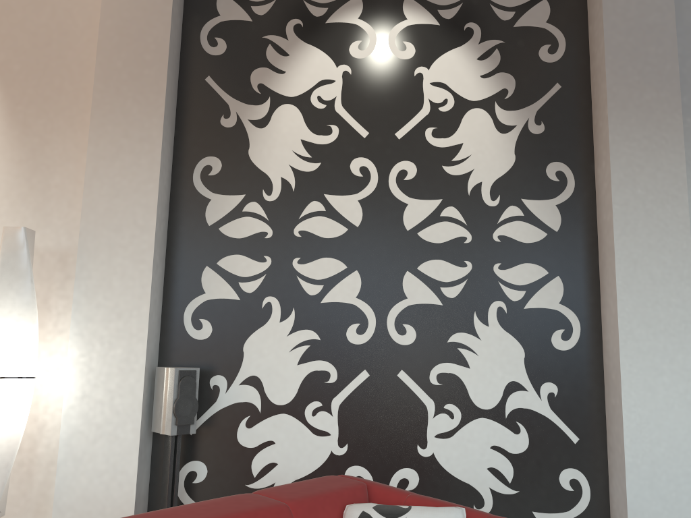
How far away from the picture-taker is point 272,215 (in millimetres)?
3358

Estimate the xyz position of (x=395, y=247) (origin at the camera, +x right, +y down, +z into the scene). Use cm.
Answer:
(28, -6, 332)

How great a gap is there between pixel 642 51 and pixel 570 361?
1.75 metres

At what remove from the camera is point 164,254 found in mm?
3303

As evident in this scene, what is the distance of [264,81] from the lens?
3.49 m

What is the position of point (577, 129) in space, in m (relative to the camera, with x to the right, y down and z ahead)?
(1.33, -0.74, 3.43)

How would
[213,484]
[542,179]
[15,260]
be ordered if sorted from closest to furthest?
[15,260] → [213,484] → [542,179]

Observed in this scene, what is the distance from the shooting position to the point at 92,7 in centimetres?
357

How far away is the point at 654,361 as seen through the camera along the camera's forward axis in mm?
3020

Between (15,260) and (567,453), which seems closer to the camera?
(15,260)

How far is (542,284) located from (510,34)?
1483mm

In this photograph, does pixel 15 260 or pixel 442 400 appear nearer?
pixel 15 260

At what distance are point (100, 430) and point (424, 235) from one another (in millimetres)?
1962

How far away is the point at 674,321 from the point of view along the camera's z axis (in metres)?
3.05

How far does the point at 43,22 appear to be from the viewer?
3.56 metres

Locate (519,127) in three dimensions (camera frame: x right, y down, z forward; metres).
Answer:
(1.00, -0.75, 3.43)

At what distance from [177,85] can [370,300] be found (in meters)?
1.68

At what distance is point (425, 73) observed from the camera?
3488 millimetres

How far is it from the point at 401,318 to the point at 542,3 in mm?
2061

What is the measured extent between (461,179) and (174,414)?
1976 millimetres

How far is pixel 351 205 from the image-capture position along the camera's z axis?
3.37 metres

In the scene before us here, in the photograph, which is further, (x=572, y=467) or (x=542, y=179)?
(x=542, y=179)

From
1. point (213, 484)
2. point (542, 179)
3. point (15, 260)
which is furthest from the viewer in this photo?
point (542, 179)
